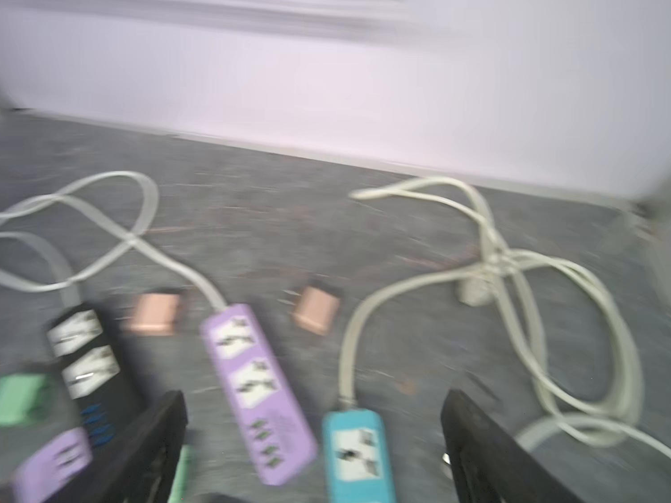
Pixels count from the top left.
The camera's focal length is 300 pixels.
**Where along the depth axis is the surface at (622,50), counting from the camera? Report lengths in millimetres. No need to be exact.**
It's 369 mm away.

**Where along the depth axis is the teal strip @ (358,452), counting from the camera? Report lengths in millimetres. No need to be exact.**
It's 272 mm away.

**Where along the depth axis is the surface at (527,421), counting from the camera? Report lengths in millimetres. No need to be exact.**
It's 325 mm away.

